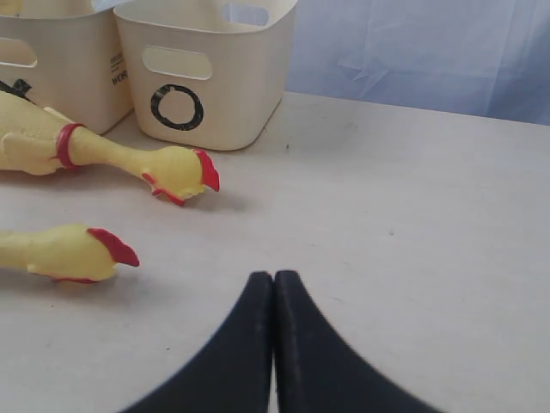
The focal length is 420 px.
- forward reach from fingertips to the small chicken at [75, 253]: 164mm.
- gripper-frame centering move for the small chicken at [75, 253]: Left: 137mm; down: 75mm.
